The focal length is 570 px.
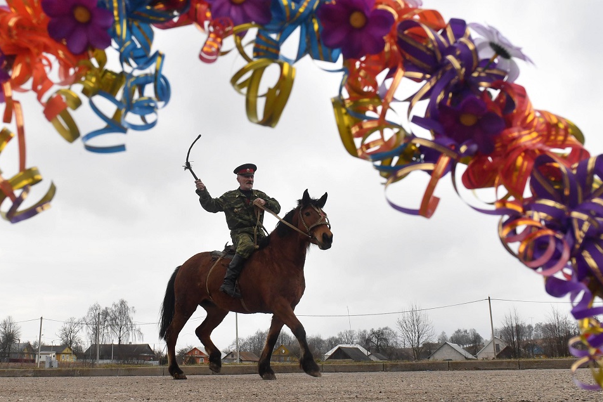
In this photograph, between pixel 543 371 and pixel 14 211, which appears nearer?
pixel 14 211

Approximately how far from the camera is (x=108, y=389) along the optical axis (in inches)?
253

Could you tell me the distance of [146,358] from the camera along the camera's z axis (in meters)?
54.4

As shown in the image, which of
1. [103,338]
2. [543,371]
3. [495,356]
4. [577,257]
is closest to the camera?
[577,257]

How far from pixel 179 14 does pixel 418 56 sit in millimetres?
757

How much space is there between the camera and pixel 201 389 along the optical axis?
591cm

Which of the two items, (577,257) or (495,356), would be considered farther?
(495,356)

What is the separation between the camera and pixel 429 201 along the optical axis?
67.5 inches

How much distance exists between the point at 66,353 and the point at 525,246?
64638 millimetres

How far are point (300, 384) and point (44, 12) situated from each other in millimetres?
5568

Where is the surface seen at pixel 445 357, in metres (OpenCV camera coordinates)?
(11.88, 13.01, 51.01)

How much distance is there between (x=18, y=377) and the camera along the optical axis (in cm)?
1025

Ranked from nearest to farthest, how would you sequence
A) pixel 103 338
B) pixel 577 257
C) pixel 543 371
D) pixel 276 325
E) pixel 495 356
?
pixel 577 257 → pixel 276 325 → pixel 543 371 → pixel 495 356 → pixel 103 338

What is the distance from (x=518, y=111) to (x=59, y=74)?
1398 millimetres

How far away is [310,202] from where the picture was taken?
6.41 metres

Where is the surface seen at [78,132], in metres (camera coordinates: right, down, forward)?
(-0.69, -0.21, 1.68)

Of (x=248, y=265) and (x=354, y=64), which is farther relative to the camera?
(x=248, y=265)

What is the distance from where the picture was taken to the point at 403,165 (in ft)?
5.83

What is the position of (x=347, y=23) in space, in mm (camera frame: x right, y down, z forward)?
(132, -522, 1652)

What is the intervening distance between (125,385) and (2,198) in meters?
6.20

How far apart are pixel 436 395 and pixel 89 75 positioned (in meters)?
4.29

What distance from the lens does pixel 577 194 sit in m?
1.57

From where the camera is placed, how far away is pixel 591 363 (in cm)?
174
